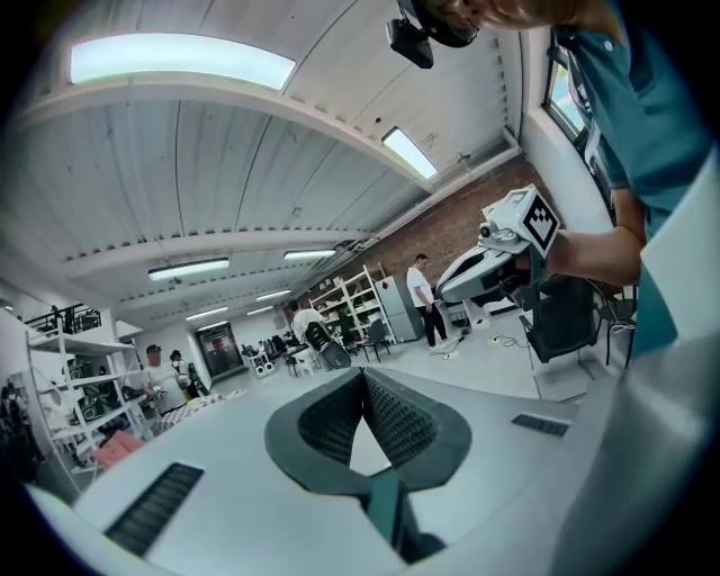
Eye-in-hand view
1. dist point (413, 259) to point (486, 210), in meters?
2.68 metres
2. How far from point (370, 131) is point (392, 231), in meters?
3.70 metres
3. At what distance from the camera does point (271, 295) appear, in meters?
7.17 metres
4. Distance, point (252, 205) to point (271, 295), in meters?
5.35 metres
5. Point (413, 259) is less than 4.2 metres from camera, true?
no
